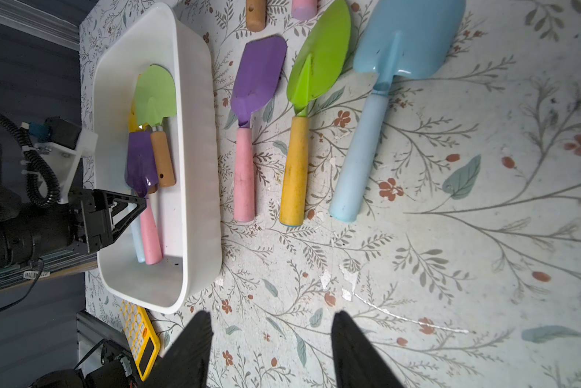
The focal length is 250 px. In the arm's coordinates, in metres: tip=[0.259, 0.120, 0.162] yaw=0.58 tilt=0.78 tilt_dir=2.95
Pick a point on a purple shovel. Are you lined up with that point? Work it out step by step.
Purple shovel: pixel (140, 163)
Spot straight below the gripper: (376, 253)
Offset right in the image ~ -0.337 m
Offset up in the image ~ 0.095 m
Image right, in the arm's axes = (cos(yaw), sin(yaw)) = (cos(0.58), sin(0.58)) = (0.836, 0.548)
Image up, in the arm's axes = (-sin(yaw), cos(yaw)) = (-0.548, 0.836)
Move = offset right * image right + offset up * image up = -0.337 * (0.836, 0.548) + 0.095 * (-0.548, 0.836) = (-0.334, -0.105) m
New position = tip + move = (0.259, 0.120) + (-0.334, -0.105) = (-0.075, 0.015) m
Distance to move = sqrt((-0.334)**2 + (-0.105)**2) = 0.350 m
Lined up (within 0.02 m)? 0.350 >= 0.02, so no
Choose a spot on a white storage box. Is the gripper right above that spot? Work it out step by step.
White storage box: pixel (199, 158)
Spot straight below the gripper: (376, 253)
Offset right in the image ~ -0.186 m
Offset up in the image ~ 0.088 m
Image right, in the arm's axes = (cos(yaw), sin(yaw)) = (cos(0.58), sin(0.58)) = (0.836, 0.548)
Image up, in the arm's axes = (-sin(yaw), cos(yaw)) = (-0.548, 0.836)
Move = offset right * image right + offset up * image up = -0.186 * (0.836, 0.548) + 0.088 * (-0.548, 0.836) = (-0.204, -0.028) m
New position = tip + move = (0.259, 0.120) + (-0.204, -0.028) = (0.055, 0.092) m
Distance to move = sqrt((-0.204)**2 + (-0.028)**2) = 0.206 m
Lined up (within 0.02 m)? 0.206 >= 0.02, so no
